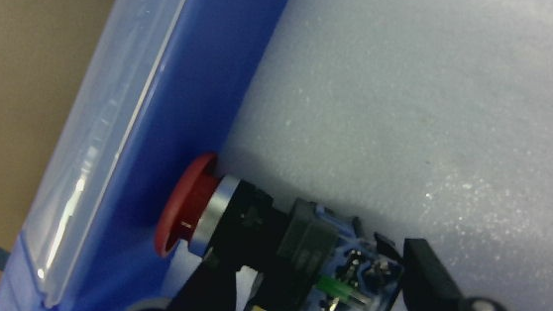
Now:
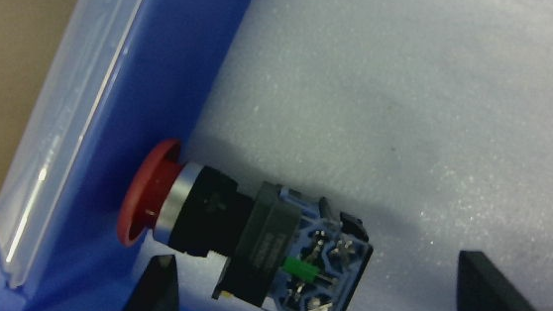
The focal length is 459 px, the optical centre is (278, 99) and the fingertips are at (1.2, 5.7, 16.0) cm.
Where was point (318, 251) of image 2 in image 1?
[353, 270]
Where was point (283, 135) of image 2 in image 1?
[316, 149]
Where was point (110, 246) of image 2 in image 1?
[144, 259]
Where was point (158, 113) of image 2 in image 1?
[193, 126]
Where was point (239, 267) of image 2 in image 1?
[273, 283]
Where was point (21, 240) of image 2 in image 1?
[57, 254]
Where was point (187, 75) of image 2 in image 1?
[221, 89]
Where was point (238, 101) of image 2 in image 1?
[270, 115]
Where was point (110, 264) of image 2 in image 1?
[144, 278]
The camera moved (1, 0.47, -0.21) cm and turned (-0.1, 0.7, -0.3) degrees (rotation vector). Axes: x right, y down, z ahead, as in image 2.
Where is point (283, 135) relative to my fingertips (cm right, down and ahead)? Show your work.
In image 1: (316, 149)
Lens distortion: small
With the camera's turn undone = (316, 149) rotated by (0.1, -0.7, 0.3) degrees = (310, 148)
Shift in x = 310 − 283 = 27 px
Pixels from centre = 310 − 278 = 32 px
Depth = (focal length × move right − pixels from centre × move ahead) ÷ shift = (459 × 1 − 32 × (-0.21)) ÷ 27 = (459 − (-6.72)) ÷ 27 = 465.72 ÷ 27 = 17.2 cm
Right of the camera = (x − centre x) × depth ÷ focal length = (283 − 278) × 17.2 ÷ 459 = 0.2 cm
Down from the camera = (y − centre y) × depth ÷ focal length = (135 − 99) × 17.2 ÷ 459 = 1.3 cm
From the fingertips = (right, down, depth) − fingertips = (0.2, 1.3, 17.2) − (1.2, 5.7, 16.0) = (-1.0, -4.4, 1.2) cm
Between the fingers? no
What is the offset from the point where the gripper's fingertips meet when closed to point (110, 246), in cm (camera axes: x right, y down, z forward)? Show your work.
In image 1: (144, 259)
Lens distortion: small
With the camera's turn undone = (144, 259) rotated by (0.1, -0.7, 0.3) degrees = (137, 258)
Shift in x = 137 − 110 = 27 px
Pixels from centre = 137 − 278 = -141 px
Depth = (focal length × move right − pixels from centre × move ahead) ÷ shift = (459 × 1 − (-141) × (-0.21)) ÷ 27 = (459 − 29.61) ÷ 27 = 429.39 ÷ 27 = 15.9 cm
Right of the camera = (x − centre x) × depth ÷ focal length = (110 − 278) × 15.9 ÷ 459 = -5.8 cm
Down from the camera = (y − centre y) × depth ÷ focal length = (246 − 99) × 15.9 ÷ 459 = 5.1 cm
From the fingertips = (right, down, depth) − fingertips = (-5.8, 5.1, 15.9) − (1.2, 5.7, 16.0) = (-7.0, -0.6, -0.1) cm
Between the fingers? no
